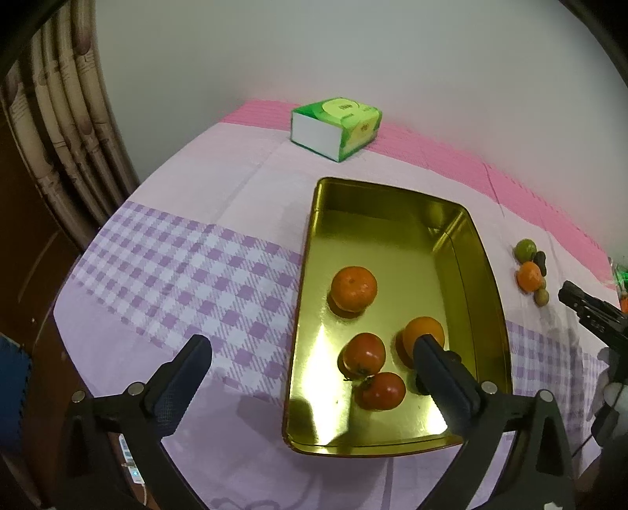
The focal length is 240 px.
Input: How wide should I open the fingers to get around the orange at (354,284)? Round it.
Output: 0.04m
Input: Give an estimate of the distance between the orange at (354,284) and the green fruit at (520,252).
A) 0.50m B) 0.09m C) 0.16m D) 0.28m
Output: D
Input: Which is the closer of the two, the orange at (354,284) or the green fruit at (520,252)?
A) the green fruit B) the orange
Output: B
